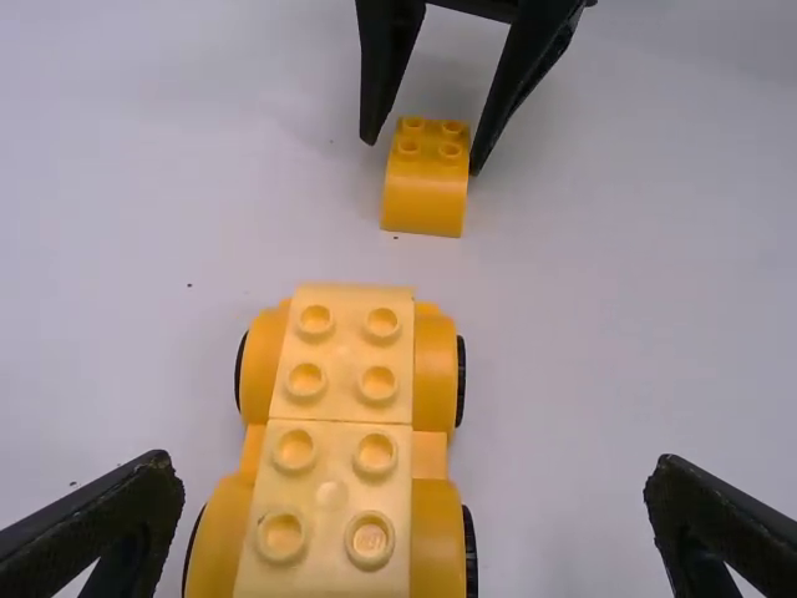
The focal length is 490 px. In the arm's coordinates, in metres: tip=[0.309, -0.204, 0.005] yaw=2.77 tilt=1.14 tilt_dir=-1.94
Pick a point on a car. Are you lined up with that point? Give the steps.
Car: at (338, 412)
Spot straight below the gripper: (412, 489)
Error right in the image ≈ -0.016 m
Error up in the image ≈ 0.016 m
Image right, in the arm's axes = (cos(yaw), sin(yaw)) = (cos(2.77), sin(2.77)) = (-0.932, 0.363)
Image up, in the arm's axes = (-sin(yaw), cos(yaw)) = (-0.363, -0.932)
Move = error right × image right + error up × image up = -0.016 × (-0.932, 0.363) + 0.016 × (-0.363, -0.932) = (0.009, -0.021) m
Target = tip + move = (0.309, -0.204) + (0.009, -0.021) = (0.318, -0.225) m
Distance to move = √(0.009² + (-0.021)²) = 0.023 m
Lined up (within 0.02 m)? 0.023 ≥ 0.02, so no
